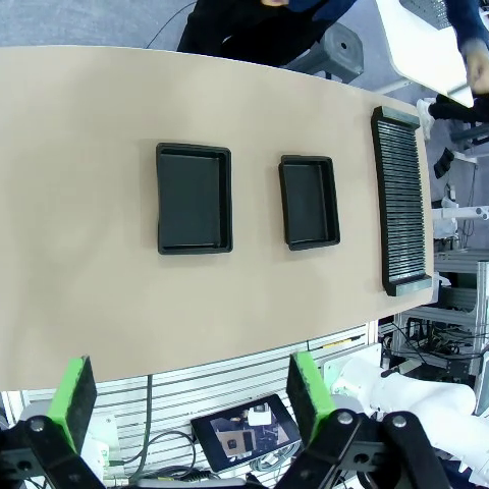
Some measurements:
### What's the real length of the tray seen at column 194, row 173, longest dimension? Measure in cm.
19.1 centimetres.

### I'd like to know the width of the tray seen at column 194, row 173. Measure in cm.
13.0 centimetres.

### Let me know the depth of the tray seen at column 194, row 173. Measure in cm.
65.6 centimetres.

